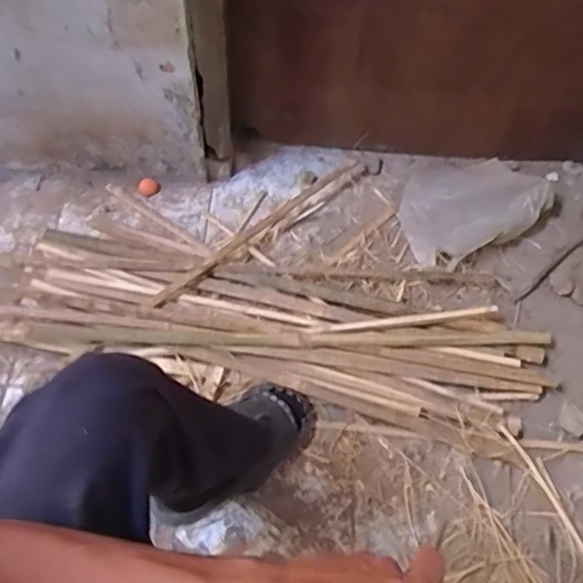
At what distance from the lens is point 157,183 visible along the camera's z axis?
1362mm

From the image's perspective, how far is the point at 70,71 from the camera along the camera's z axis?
1150mm

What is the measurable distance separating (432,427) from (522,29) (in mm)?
749

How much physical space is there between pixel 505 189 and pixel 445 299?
283 millimetres

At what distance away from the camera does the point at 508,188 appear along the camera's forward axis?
51.55 inches

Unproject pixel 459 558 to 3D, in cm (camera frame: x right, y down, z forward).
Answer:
(26.2, 41.5, 97.2)

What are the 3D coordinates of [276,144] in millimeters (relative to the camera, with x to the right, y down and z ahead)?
(-35, -342, 1445)

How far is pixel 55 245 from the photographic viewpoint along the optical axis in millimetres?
1302

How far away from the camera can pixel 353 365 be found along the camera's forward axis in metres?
1.101

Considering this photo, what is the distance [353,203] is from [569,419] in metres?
0.612

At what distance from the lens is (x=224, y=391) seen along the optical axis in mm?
1092

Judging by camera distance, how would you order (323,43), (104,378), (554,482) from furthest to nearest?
(323,43) → (554,482) → (104,378)

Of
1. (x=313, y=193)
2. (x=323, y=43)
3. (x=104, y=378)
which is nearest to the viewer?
(x=104, y=378)

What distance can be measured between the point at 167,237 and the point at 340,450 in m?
0.567

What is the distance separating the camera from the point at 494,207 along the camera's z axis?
4.193 ft

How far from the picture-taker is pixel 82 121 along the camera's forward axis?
127.5 centimetres

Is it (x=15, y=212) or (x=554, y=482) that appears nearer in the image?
(x=554, y=482)

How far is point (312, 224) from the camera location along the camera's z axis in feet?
4.352

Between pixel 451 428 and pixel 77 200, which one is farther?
pixel 77 200

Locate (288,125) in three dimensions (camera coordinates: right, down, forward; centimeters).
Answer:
(-0.6, -37.4, 140.4)

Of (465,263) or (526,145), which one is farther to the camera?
(526,145)

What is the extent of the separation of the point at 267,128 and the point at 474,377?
71.3cm

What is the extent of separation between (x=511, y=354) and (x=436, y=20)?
0.628 meters
